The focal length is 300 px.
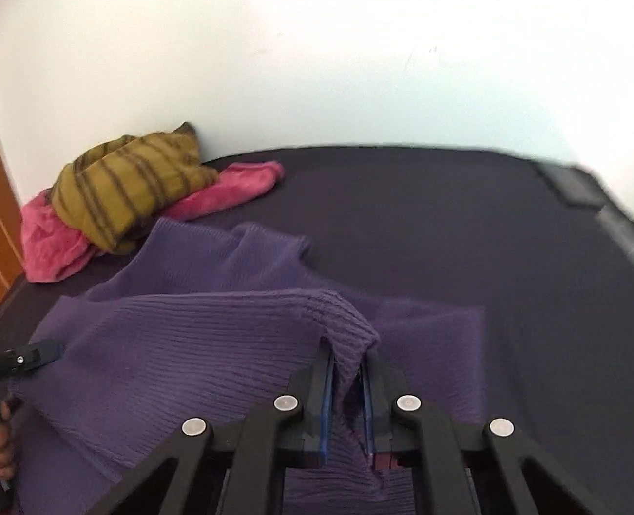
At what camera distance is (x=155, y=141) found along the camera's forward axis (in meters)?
0.45

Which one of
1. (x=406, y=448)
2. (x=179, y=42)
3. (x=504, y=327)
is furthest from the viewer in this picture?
(x=179, y=42)

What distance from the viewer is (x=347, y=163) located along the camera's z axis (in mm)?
477

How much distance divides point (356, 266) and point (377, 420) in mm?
217

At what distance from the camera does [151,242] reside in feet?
0.92

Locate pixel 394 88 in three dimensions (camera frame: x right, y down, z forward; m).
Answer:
(0.127, -0.290, 0.444)

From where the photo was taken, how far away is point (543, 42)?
0.31 meters

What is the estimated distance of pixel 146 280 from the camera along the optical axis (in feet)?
0.90

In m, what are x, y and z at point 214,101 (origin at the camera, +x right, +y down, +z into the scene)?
(-0.207, -0.302, 0.508)

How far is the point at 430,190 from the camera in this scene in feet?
1.26

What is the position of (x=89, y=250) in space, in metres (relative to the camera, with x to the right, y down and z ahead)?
(-0.374, -0.013, 0.387)

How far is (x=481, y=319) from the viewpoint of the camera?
21.3 centimetres

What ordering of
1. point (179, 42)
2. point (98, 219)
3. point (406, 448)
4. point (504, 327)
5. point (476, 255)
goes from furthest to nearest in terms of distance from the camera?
point (179, 42)
point (98, 219)
point (476, 255)
point (504, 327)
point (406, 448)

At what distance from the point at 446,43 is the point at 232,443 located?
557mm

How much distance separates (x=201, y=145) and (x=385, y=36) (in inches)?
16.39

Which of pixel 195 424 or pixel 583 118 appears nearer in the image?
pixel 195 424

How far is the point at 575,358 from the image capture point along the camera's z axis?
160mm

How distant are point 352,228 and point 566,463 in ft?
1.01

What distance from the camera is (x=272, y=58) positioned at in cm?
44.4

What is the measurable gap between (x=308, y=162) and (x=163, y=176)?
24.2 centimetres

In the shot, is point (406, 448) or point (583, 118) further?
point (583, 118)

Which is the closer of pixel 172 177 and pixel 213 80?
pixel 172 177

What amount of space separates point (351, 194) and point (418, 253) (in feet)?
0.49
